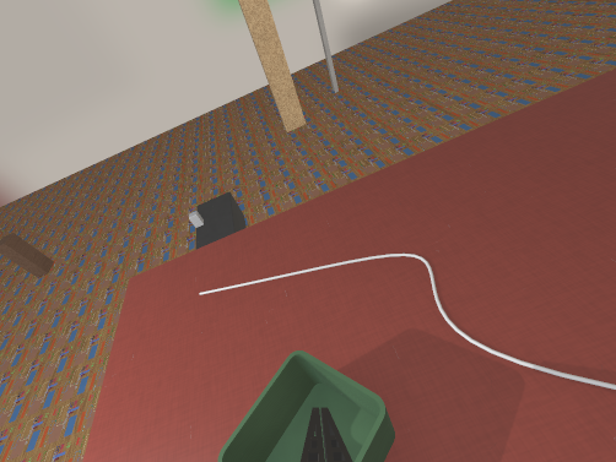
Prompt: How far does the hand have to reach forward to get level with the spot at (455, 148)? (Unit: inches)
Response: 11.8 inches in the pointing direction.

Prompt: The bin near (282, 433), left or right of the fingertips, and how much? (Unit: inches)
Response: About 1.0 inches left.

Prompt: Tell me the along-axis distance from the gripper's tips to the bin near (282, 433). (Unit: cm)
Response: Approximately 7.4 centimetres.

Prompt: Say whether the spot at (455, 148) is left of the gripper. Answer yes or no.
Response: No

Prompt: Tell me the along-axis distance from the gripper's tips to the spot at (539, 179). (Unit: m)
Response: Roughly 0.203 metres.

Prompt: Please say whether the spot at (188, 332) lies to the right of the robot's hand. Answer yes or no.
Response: No

